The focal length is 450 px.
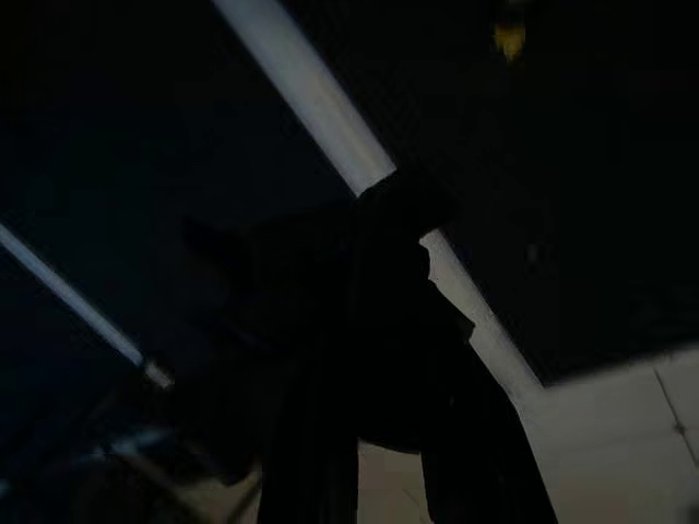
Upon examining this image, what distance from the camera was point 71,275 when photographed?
0.782 metres

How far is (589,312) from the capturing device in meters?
0.556

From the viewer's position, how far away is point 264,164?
570 mm

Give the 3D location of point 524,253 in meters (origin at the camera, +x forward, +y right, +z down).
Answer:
(0.531, 0.202, -0.008)

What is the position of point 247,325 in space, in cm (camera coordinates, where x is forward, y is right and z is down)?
(10.0, -2.4, 1.5)

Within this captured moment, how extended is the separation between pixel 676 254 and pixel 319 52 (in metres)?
0.446

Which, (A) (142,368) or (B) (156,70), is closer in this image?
(B) (156,70)

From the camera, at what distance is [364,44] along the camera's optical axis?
45.4cm

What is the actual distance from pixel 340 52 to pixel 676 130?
336 millimetres

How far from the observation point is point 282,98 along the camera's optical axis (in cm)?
51.4

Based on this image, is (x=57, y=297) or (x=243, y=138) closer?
(x=243, y=138)

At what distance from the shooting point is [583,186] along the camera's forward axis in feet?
1.540

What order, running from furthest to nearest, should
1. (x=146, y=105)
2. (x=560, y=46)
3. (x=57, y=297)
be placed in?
(x=57, y=297), (x=146, y=105), (x=560, y=46)

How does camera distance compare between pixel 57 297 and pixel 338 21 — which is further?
pixel 57 297

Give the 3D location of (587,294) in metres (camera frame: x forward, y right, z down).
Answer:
(0.542, 0.282, 0.041)

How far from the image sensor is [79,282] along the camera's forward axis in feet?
2.587

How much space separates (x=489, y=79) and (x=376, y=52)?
0.384ft

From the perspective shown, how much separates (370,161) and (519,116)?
0.561 ft

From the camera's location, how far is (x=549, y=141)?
0.452m

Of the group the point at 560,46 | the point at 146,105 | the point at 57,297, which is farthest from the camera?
the point at 57,297

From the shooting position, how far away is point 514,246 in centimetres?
52.7

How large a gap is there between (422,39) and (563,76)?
0.137m

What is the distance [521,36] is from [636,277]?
0.992 feet
